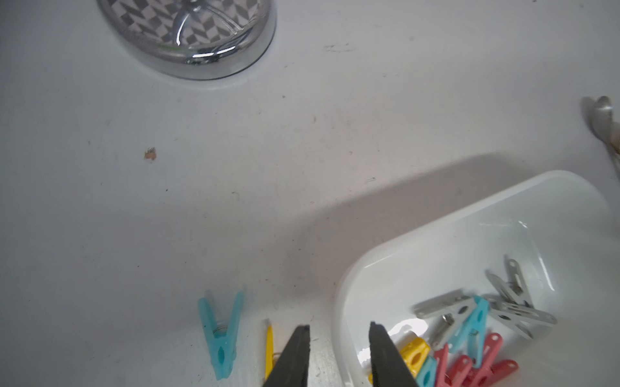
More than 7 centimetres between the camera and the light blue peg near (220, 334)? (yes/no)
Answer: Yes
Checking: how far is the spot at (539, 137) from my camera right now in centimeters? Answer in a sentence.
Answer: The distance between the lens and the spot at (539, 137) is 27 centimetres.
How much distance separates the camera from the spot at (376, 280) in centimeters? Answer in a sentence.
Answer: The z-distance from the camera to the spot at (376, 280) is 20 centimetres.
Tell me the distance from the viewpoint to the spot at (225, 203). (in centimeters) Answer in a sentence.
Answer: The camera sees the spot at (225, 203) at a depth of 19 centimetres.
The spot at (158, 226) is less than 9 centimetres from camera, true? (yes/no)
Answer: No
